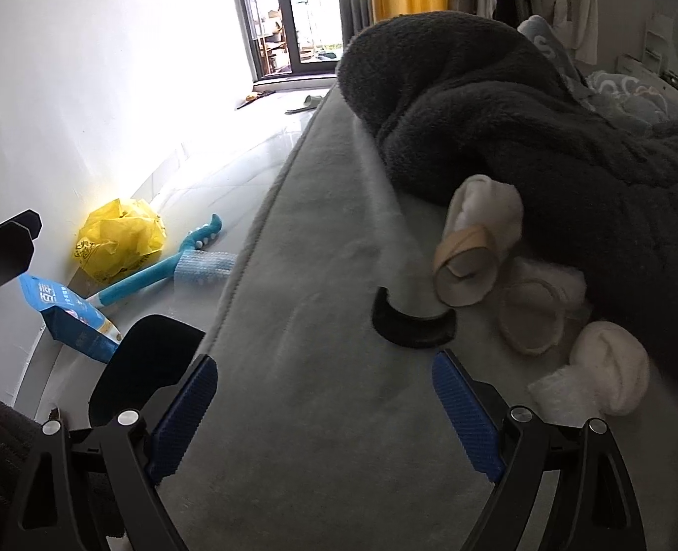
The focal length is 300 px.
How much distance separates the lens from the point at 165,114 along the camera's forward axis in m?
1.104

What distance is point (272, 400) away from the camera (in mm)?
158

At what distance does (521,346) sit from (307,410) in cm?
13.6

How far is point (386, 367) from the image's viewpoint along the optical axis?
16.7 centimetres

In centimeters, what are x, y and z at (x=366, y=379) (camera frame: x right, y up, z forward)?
(1.6, -5.8, 16.3)

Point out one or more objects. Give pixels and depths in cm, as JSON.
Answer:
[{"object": "dark bin", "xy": [147, 366], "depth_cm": 41.8}, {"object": "cardboard tube", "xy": [464, 270], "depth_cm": 18.6}, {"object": "teal long-handled brush", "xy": [161, 268], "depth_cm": 78.5}, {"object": "bed", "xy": [324, 332], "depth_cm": 18.5}, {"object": "blue packet", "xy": [71, 317], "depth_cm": 48.6}, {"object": "crumpled yellow bag", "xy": [120, 238], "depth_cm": 77.7}]

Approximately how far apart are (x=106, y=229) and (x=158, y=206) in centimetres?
34.2

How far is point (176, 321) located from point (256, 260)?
0.241 metres

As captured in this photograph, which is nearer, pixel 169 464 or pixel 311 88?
pixel 169 464

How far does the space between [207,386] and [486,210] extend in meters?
0.181

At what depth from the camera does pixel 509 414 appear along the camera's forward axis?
70mm

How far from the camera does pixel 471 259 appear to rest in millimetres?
178

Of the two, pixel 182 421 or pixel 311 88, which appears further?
pixel 311 88

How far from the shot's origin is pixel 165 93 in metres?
1.057

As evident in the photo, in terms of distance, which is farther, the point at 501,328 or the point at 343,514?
the point at 501,328

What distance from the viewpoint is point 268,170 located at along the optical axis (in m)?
1.143

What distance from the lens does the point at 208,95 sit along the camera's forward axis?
1.396m

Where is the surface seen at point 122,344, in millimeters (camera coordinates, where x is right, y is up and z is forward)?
(-331, -109, 371)
